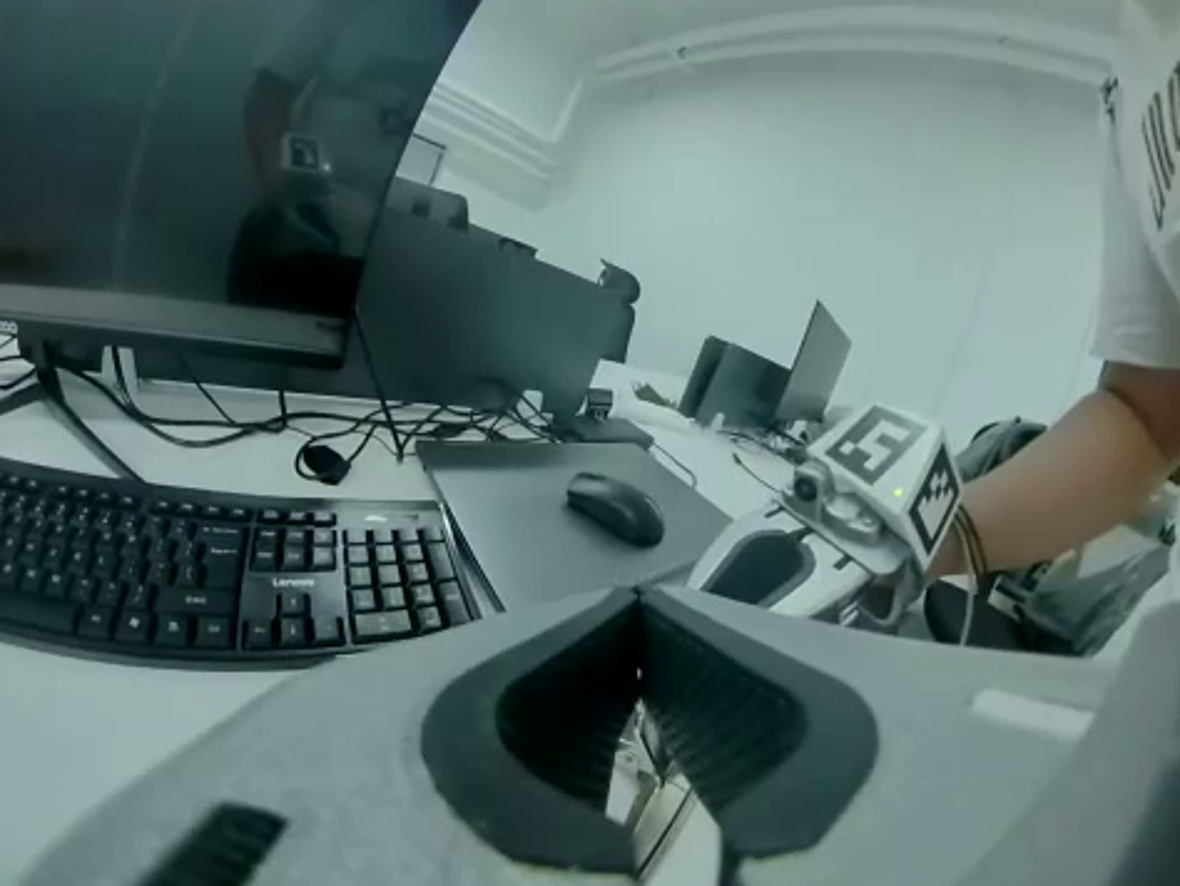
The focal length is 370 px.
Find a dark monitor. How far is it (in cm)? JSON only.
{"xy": [825, 347], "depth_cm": 117.7}
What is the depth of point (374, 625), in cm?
18.1
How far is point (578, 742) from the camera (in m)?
0.070
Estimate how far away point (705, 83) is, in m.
2.259
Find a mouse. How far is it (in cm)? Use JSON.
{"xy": [598, 496], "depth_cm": 38.5}
